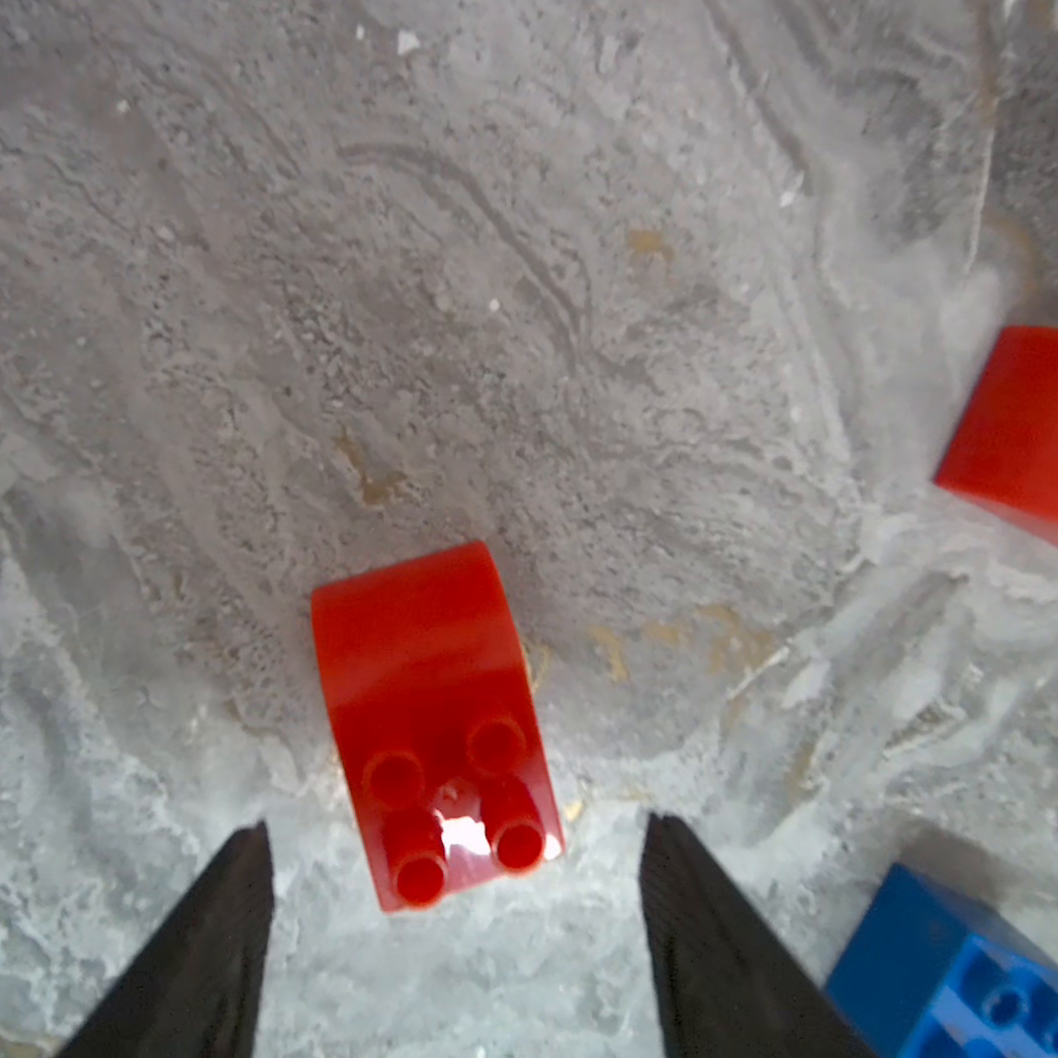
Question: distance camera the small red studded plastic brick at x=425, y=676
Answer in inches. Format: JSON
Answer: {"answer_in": 4.1}

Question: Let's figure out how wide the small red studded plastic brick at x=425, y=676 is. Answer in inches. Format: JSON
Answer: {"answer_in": 1.2}

